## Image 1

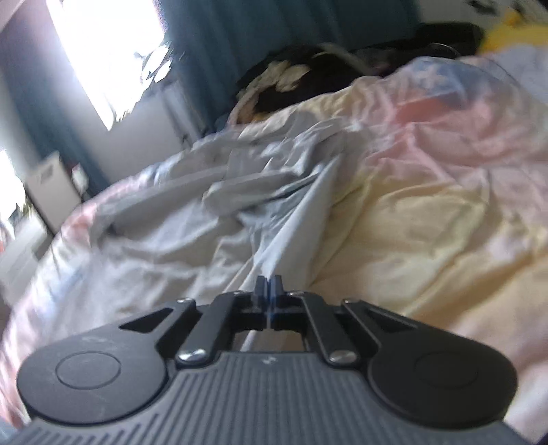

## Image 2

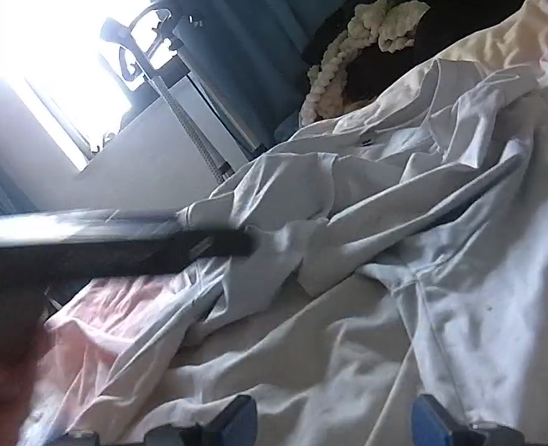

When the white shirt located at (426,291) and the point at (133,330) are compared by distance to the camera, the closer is the white shirt located at (426,291).
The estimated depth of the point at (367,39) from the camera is 119 cm.
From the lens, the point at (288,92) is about 156 cm away.
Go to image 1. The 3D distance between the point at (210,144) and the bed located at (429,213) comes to 43 cm.
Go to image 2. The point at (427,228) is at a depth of 25 cm.
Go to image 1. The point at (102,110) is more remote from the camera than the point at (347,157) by 116 cm.
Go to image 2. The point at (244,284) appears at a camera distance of 27 cm.
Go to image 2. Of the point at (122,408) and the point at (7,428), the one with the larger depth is the point at (122,408).
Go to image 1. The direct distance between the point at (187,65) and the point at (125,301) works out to 144 cm.
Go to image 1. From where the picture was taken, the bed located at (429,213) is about 21 cm away.
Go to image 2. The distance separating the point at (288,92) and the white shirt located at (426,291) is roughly 143 cm.
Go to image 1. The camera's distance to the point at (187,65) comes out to 124 cm.
